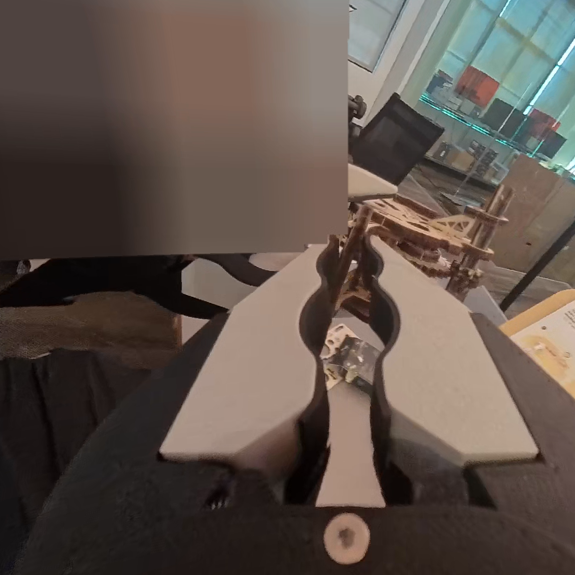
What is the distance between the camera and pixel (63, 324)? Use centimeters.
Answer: Roughly 139.9cm from the viewpoint.
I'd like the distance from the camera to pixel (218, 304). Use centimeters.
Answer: Maybe 20.3cm.
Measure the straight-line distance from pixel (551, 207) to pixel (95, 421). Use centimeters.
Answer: Roughly 371.3cm in a straight line.
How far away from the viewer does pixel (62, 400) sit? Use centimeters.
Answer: Depth: 49.6cm.
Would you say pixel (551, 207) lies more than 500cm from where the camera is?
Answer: No.
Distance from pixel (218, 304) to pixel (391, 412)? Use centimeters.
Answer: Around 14.5cm.
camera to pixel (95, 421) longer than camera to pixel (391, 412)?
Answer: Yes.
